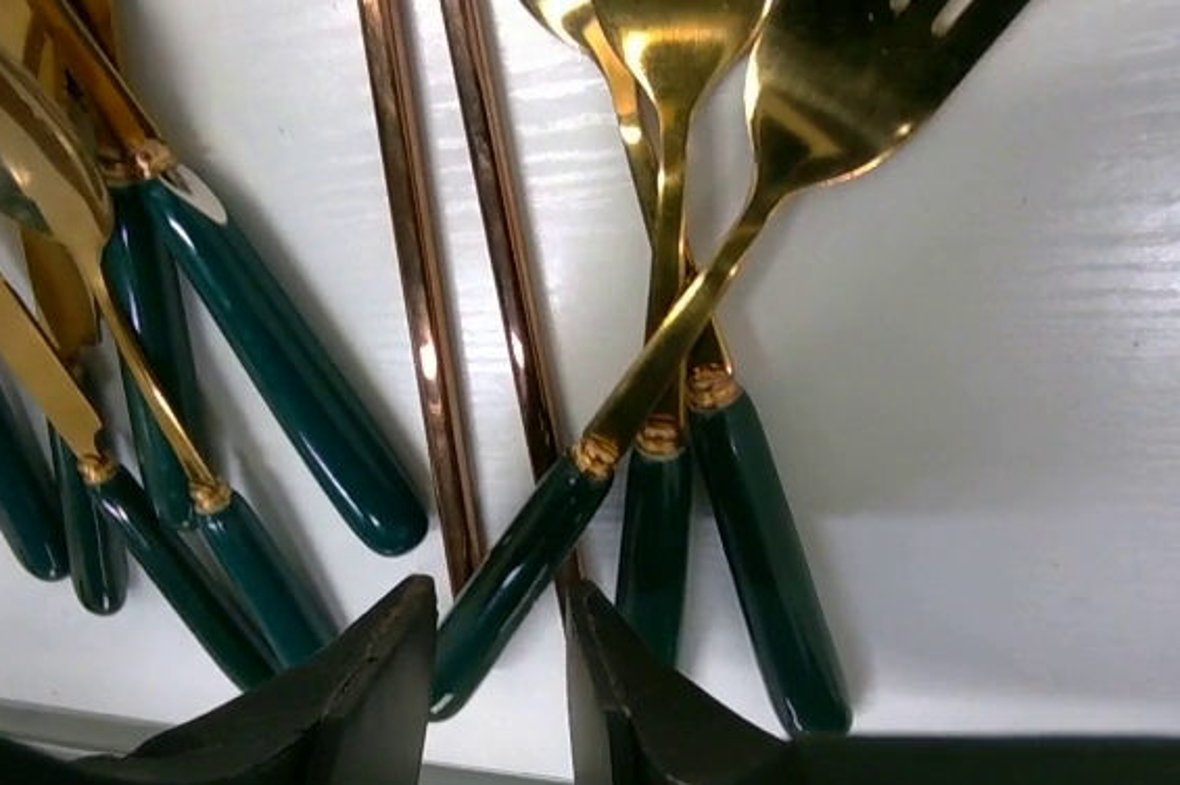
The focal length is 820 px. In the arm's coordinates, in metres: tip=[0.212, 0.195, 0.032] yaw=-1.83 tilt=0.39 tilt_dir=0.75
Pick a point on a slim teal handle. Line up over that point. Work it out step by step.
Slim teal handle: pixel (564, 502)
Spot straight below the gripper: (513, 568)
Gap right in the picture: about 0.009 m
Gap up in the picture: about 0.017 m
Picture right, in the arm's axes = (cos(yaw), sin(yaw)) = (cos(-1.83), sin(-1.83)) = (-0.256, -0.967)
Picture up, in the arm's axes = (-sin(yaw), cos(yaw)) = (0.967, -0.256)
Move = gap right * picture right + gap up * picture up = 0.009 * (-0.256, -0.967) + 0.017 * (0.967, -0.256) = (0.014, -0.013) m
Target = tip + move = (0.212, 0.195) + (0.014, -0.013) = (0.226, 0.182) m
Length of the move = sqrt(0.014^2 + (-0.013)^2) = 0.019 m
Lined up before the move (within 0.02 m)? 0.019 < 0.02, so yes
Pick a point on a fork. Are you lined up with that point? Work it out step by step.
Fork: pixel (848, 78)
Spot straight below the gripper: (513, 568)
Gap right in the picture: about 0.041 m
Gap up in the picture: about 0.085 m
Picture right, in the arm's axes = (cos(yaw), sin(yaw)) = (cos(-1.83), sin(-1.83)) = (-0.256, -0.967)
Picture up, in the arm's axes = (-sin(yaw), cos(yaw)) = (0.967, -0.256)
Move = gap right * picture right + gap up * picture up = 0.041 * (-0.256, -0.967) + 0.085 * (0.967, -0.256) = (0.072, -0.061) m
Target = tip + move = (0.212, 0.195) + (0.072, -0.061) = (0.284, 0.134) m
Length of the move = sqrt(0.072^2 + (-0.061)^2) = 0.094 m
Lined up (within 0.02 m)? 0.094 >= 0.02, so no
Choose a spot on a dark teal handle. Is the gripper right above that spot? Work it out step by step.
Dark teal handle: pixel (777, 596)
Spot straight below the gripper: (513, 568)
Gap right in the picture: about 0.048 m
Gap up in the picture: about 0.002 m
Picture right, in the arm's axes = (cos(yaw), sin(yaw)) = (cos(-1.83), sin(-1.83)) = (-0.256, -0.967)
Picture up, in the arm's axes = (-sin(yaw), cos(yaw)) = (0.967, -0.256)
Move = gap right * picture right + gap up * picture up = 0.048 * (-0.256, -0.967) + 0.002 * (0.967, -0.256) = (-0.010, -0.047) m
Target = tip + move = (0.212, 0.195) + (-0.010, -0.047) = (0.202, 0.148) m
Length of the move = sqrt((-0.010)^2 + (-0.047)^2) = 0.048 m
Lined up (within 0.02 m)? 0.048 >= 0.02, so no
